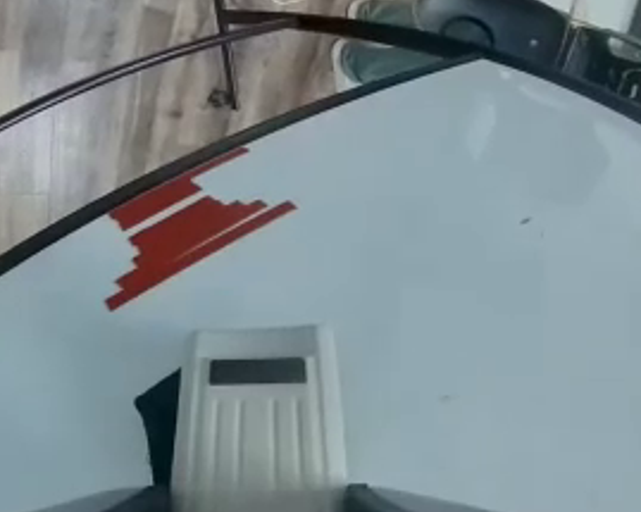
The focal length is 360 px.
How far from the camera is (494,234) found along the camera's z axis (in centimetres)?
21.8

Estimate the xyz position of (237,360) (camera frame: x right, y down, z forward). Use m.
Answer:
(-0.024, 0.031, 0.101)

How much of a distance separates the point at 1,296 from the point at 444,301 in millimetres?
261

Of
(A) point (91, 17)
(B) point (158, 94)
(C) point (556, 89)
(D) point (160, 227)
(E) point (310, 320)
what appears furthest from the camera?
(B) point (158, 94)

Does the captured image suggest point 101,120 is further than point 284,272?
Yes

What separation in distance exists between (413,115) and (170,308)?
0.941 ft

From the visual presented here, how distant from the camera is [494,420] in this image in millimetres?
134

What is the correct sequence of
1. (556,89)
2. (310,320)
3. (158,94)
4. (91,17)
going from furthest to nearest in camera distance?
(158,94) → (91,17) → (556,89) → (310,320)

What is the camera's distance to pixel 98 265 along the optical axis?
0.191m

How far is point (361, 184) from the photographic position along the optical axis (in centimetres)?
25.0

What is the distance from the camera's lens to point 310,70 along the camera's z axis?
1.326 meters

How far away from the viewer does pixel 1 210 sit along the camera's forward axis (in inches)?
29.84

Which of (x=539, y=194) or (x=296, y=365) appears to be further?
(x=539, y=194)

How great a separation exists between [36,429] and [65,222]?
154 mm

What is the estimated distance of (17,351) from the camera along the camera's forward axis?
14.6 centimetres

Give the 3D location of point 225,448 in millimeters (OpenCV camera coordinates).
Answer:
(-25, 54, 88)

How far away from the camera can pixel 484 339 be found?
0.163 meters

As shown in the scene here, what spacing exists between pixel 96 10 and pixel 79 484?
1.063 meters

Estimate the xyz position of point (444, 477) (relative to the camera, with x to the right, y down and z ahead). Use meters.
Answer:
(0.049, 0.080, 0.117)

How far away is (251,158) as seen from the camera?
276 millimetres

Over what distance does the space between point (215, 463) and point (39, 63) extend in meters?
1.045

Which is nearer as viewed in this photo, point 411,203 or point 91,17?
point 411,203

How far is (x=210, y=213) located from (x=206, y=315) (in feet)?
0.273
